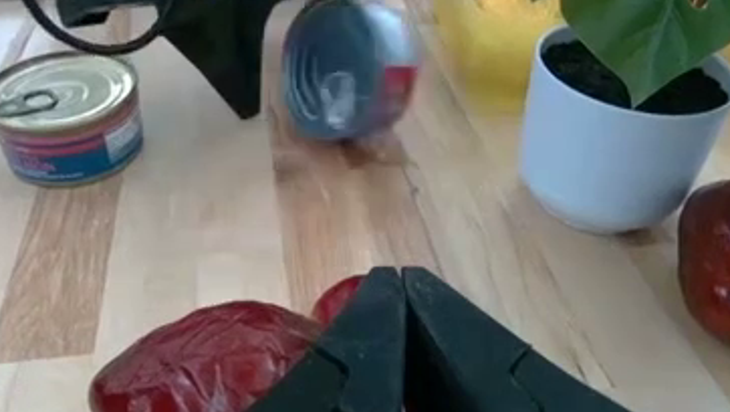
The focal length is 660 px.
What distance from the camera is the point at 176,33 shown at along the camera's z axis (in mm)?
386

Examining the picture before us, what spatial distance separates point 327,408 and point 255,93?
1.202 feet

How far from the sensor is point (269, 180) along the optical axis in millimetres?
379

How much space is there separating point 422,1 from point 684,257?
0.364 metres

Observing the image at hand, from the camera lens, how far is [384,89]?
365 mm

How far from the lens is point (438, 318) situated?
0.276 feet

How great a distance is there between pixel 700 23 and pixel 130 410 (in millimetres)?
219

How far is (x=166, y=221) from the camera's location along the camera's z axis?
0.348m

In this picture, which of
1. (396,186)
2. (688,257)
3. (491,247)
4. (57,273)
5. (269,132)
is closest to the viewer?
(688,257)

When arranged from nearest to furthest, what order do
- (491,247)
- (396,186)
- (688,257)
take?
1. (688,257)
2. (491,247)
3. (396,186)

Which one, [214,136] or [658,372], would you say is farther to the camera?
[214,136]

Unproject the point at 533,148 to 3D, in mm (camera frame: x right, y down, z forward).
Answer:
(88, -31, 347)

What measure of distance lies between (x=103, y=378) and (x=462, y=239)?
0.198 metres

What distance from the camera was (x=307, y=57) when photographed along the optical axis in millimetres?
383

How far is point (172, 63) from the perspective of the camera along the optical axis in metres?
0.477

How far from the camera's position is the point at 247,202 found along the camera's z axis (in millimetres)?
363

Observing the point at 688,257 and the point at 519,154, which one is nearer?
the point at 688,257

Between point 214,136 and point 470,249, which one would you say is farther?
point 214,136

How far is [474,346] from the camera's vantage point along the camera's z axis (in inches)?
2.99

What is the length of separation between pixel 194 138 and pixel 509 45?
21.2cm

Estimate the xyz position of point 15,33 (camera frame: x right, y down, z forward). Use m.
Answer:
(-0.279, -0.137, 0.502)

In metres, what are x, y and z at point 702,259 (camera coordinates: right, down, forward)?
(0.139, 0.022, 0.276)

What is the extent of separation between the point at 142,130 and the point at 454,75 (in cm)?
22.7
